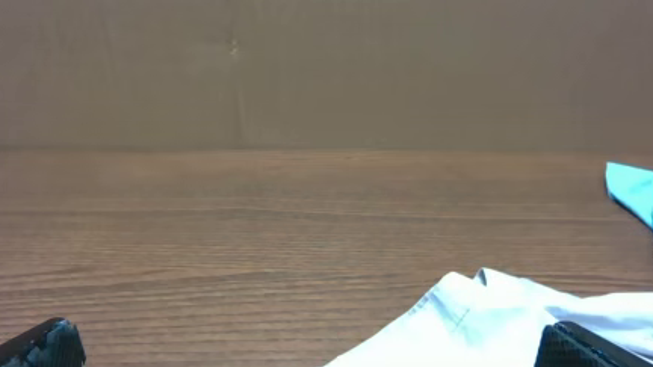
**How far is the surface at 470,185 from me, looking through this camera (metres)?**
~0.543 m

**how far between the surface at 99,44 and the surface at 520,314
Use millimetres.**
~540 mm

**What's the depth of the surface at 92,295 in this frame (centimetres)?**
~38.3 cm

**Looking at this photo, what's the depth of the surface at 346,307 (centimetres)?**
~37.2 cm

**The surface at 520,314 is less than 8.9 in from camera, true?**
No

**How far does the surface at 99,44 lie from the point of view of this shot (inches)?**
~22.8 in

